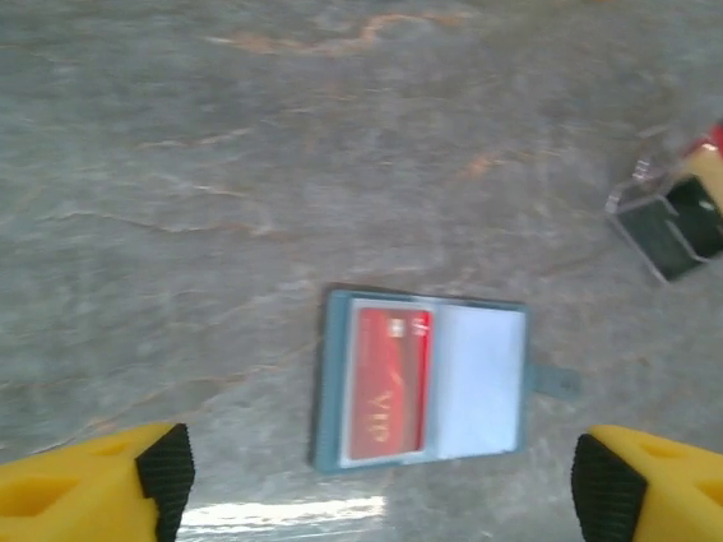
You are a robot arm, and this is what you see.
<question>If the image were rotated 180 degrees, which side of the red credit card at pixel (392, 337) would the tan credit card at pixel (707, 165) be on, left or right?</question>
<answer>Left</answer>
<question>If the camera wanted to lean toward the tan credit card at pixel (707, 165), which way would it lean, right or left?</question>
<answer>Right</answer>
